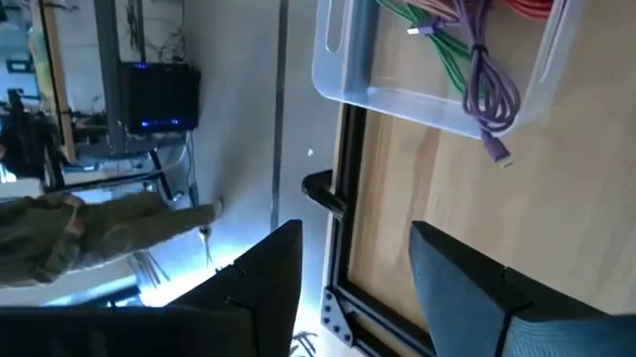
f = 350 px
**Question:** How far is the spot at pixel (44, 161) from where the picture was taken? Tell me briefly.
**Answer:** The spot at pixel (44, 161) lies at roughly 268.0 cm from the camera.

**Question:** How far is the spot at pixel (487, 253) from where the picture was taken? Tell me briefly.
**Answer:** The spot at pixel (487, 253) lies at roughly 32.2 cm from the camera.

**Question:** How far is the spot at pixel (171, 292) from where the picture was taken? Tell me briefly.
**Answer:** The spot at pixel (171, 292) lies at roughly 386.3 cm from the camera.

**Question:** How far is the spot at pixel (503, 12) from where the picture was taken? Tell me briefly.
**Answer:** The spot at pixel (503, 12) lies at roughly 27.9 cm from the camera.

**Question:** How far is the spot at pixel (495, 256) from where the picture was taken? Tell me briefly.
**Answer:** The spot at pixel (495, 256) lies at roughly 31.7 cm from the camera.

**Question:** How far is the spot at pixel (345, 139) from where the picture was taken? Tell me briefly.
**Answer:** The spot at pixel (345, 139) lies at roughly 41.9 cm from the camera.

